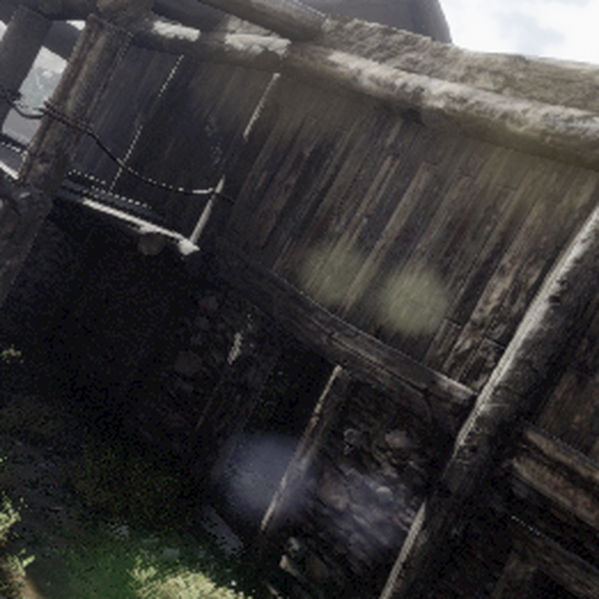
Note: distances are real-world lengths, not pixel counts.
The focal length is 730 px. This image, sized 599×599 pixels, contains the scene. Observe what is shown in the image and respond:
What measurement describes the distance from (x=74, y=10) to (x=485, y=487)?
6467 millimetres

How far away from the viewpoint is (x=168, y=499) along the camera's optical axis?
7506 millimetres

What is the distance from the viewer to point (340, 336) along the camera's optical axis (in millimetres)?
7110

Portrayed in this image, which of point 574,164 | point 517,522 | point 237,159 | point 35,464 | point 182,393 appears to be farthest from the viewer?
point 237,159

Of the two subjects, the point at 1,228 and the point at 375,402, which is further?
the point at 1,228

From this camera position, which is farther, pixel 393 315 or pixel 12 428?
pixel 12 428

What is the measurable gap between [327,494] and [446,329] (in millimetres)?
1840

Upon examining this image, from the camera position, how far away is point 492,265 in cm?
623

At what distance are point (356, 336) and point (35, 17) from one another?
5.72 meters

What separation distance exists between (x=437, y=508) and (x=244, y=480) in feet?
14.4

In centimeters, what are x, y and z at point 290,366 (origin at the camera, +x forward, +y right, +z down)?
(1783, -18, 168)

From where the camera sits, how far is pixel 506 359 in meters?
5.71

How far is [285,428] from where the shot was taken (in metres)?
11.0

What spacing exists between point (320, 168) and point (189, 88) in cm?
333

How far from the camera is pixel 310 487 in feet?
22.2

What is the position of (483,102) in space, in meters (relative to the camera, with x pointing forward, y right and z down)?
(6.82, 1.70, -1.77)

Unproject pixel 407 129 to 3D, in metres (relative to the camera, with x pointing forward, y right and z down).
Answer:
(7.55, 1.11, -1.67)

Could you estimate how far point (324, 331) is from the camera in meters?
7.29

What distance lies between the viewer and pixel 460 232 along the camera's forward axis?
661cm

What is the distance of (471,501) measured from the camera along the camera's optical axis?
5523 mm

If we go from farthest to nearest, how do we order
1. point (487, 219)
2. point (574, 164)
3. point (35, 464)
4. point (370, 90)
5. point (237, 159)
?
point (237, 159)
point (370, 90)
point (35, 464)
point (487, 219)
point (574, 164)

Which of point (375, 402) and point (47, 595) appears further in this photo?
point (375, 402)

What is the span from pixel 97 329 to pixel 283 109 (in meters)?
4.01
